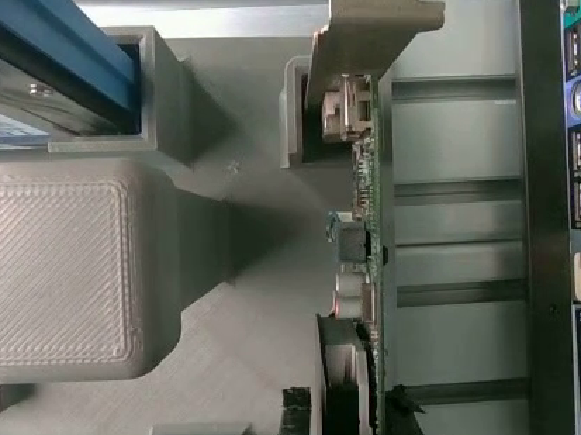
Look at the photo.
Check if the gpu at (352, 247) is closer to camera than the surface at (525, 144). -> yes
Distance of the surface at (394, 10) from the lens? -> 8.9 cm
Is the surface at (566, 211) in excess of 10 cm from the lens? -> yes
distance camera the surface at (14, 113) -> 14.6 cm
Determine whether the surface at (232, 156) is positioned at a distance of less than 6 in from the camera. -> no
